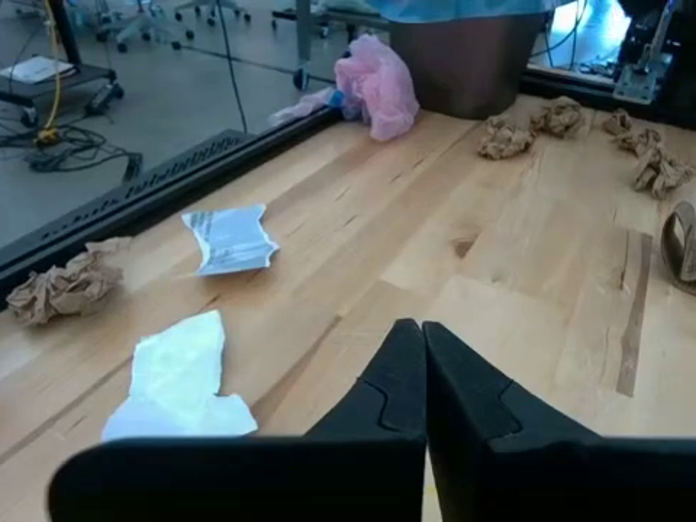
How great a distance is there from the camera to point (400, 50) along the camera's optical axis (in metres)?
0.598

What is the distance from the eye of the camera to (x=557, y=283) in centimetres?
33.3

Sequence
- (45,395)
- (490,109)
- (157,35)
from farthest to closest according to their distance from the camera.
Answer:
(157,35) > (490,109) > (45,395)

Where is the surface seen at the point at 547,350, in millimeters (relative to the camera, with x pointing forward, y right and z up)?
(283, 124, -56)

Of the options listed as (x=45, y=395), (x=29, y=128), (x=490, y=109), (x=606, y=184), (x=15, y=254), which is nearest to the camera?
(x=45, y=395)

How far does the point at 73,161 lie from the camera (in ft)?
7.065

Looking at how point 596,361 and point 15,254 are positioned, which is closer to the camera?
point 596,361

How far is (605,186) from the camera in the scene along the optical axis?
0.446m

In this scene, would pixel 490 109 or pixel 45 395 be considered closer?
pixel 45 395

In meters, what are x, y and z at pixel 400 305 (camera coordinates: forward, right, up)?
(0.316, 0.036, -0.030)

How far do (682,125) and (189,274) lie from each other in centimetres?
62.7

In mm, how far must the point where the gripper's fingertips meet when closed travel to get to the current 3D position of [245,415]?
163

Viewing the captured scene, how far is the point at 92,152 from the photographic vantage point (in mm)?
2209

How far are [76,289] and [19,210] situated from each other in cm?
188.6

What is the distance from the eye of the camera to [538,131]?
56.2 cm

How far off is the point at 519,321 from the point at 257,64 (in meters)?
3.217

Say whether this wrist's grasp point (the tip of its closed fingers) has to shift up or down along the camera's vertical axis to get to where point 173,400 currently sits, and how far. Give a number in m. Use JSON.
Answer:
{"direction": "down", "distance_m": 0.054}

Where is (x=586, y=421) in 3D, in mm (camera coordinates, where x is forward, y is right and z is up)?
(244, 130, -87)

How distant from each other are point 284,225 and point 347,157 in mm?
138

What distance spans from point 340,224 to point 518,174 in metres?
0.200

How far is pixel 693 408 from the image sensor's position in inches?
9.76

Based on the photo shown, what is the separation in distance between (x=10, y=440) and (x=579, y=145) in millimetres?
563

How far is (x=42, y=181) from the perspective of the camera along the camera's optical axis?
202.2cm

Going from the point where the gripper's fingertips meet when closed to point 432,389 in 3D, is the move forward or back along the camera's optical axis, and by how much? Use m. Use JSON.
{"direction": "back", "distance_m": 0.025}

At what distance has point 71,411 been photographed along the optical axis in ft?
0.838

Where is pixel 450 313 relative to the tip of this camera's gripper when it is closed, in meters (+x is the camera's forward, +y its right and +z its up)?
(0.201, 0.050, -0.015)

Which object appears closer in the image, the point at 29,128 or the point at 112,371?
the point at 112,371
